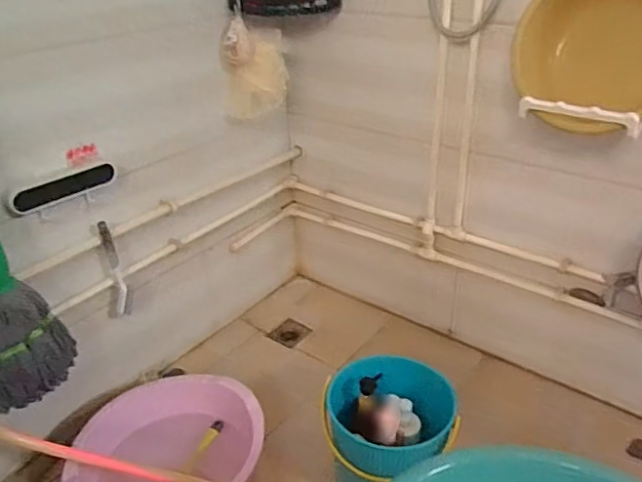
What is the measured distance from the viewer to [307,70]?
1564 mm

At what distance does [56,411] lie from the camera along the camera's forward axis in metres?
1.279

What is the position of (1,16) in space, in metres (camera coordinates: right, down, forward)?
(-0.581, -0.409, 1.003)

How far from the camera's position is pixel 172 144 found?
4.369 feet

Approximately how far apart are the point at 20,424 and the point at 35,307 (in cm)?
34.7

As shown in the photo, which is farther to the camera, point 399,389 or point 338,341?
point 338,341

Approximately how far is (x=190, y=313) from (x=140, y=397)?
1.057 ft

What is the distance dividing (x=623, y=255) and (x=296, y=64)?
95.7 centimetres

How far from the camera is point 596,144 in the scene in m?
1.181

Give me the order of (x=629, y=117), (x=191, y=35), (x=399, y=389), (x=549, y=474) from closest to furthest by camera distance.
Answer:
(x=549, y=474)
(x=629, y=117)
(x=399, y=389)
(x=191, y=35)

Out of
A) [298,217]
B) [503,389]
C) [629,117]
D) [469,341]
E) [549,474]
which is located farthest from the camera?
[298,217]

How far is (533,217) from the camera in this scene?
1339mm

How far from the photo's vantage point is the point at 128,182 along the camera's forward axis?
4.140 feet

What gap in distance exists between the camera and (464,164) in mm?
1367

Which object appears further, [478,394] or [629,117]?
[478,394]

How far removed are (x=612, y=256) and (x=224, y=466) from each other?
1041 mm

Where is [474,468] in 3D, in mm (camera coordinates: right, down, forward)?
(179, 265, 643)

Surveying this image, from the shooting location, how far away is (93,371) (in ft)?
4.370

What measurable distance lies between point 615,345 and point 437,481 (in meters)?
0.922

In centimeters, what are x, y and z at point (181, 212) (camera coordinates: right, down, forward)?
(-35.7, -7.4, 141.8)

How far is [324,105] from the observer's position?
5.348 ft

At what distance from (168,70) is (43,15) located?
0.274m
